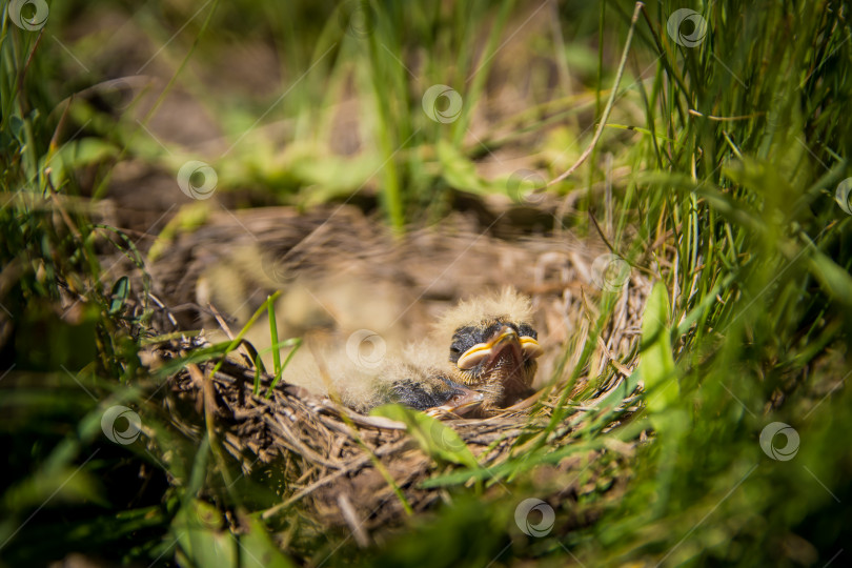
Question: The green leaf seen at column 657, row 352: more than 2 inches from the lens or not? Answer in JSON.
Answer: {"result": true}

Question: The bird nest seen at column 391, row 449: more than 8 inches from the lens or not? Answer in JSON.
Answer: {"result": false}

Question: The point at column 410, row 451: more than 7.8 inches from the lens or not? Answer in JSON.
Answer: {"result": false}

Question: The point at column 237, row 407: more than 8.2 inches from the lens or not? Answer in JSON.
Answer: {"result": false}

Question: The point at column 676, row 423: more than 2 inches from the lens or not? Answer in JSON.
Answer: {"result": true}

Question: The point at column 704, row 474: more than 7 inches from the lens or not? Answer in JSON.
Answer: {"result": false}

